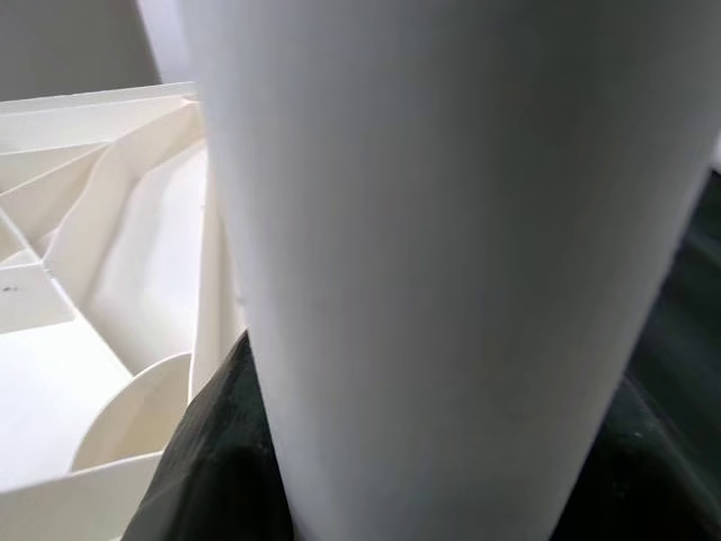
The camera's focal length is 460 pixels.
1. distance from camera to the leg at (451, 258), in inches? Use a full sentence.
The distance between the lens and the leg at (451, 258) is 1.9 in.
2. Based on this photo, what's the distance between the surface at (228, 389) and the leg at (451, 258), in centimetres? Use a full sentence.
In the real scene, the surface at (228, 389) and the leg at (451, 258) are separated by 3.8 cm, point to point.
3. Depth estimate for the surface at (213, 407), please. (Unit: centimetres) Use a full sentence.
The surface at (213, 407) sits 6.3 cm from the camera.
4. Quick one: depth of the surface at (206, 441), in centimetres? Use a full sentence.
The surface at (206, 441) sits 5.9 cm from the camera.
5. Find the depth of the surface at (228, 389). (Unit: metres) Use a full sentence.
Along the camera's viewing axis, the surface at (228, 389) is 0.065 m out.
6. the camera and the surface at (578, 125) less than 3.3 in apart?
Yes.
